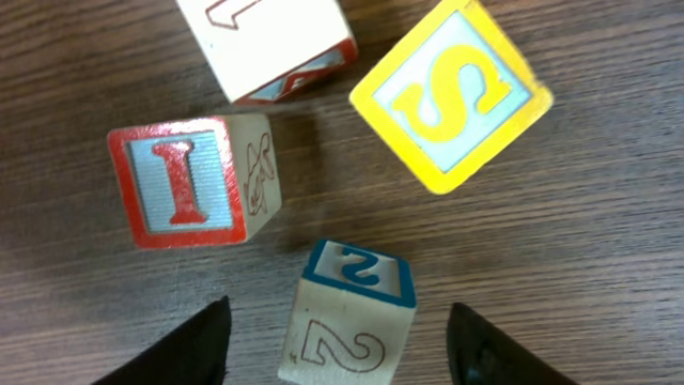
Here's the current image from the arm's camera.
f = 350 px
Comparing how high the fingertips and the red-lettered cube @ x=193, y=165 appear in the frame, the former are lower.
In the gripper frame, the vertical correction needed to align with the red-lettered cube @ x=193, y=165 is 4 centimetres up.
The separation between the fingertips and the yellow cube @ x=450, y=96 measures 6 centimetres.
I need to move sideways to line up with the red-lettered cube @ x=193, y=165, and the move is 3 centimetres to the left.
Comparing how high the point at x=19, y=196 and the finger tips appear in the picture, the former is higher.
